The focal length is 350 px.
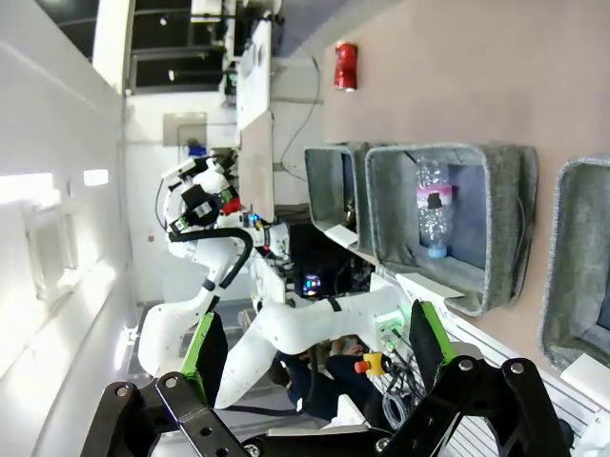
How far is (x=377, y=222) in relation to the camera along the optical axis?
635 millimetres

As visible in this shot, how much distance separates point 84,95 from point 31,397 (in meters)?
3.041

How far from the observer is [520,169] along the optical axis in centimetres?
38.0

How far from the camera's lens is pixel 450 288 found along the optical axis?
50.9 centimetres

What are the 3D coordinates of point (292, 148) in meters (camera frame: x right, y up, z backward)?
(-0.115, 0.752, -2.939)

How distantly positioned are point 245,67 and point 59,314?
2493 mm

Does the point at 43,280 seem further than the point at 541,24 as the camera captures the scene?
Yes

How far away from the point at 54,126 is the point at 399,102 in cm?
299.5

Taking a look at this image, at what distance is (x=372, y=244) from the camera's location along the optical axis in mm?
712

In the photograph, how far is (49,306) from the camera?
2.181m

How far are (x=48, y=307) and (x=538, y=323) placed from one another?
2977mm

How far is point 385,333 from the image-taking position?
951 millimetres

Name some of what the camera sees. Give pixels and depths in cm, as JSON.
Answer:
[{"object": "red can", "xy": [346, 65], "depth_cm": 79.0}]

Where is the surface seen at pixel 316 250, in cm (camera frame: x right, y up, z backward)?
(7.5, -10.3, -226.2)

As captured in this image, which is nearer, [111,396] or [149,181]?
[111,396]

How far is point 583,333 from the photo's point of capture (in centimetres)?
30.5

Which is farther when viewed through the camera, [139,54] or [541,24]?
[139,54]

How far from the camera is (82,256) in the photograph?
3.083 meters
